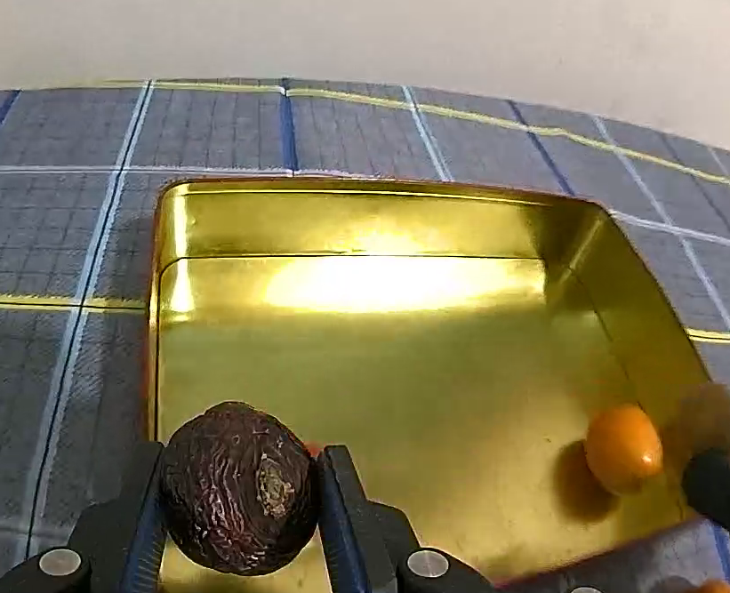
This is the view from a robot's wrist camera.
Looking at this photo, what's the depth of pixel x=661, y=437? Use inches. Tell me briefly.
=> The z-distance from the camera to pixel x=661, y=437 is 9.6 inches.
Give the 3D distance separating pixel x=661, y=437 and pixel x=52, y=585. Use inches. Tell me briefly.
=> The vector from pixel x=661, y=437 to pixel x=52, y=585 has a length of 10.6 inches.
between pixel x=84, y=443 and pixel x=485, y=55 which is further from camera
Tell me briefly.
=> Between pixel x=84, y=443 and pixel x=485, y=55, the one lying at greater depth is pixel x=485, y=55.
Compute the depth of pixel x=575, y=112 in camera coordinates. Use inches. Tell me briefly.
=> Relative to the camera, pixel x=575, y=112 sits at a depth of 19.5 inches.
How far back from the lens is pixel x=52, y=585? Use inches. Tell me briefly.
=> From the lens, pixel x=52, y=585 is about 2.4 inches away.
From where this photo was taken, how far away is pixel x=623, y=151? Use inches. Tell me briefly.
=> Relative to the camera, pixel x=623, y=151 sits at a depth of 18.5 inches.
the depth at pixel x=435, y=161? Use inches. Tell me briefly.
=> Relative to the camera, pixel x=435, y=161 sits at a depth of 14.5 inches.
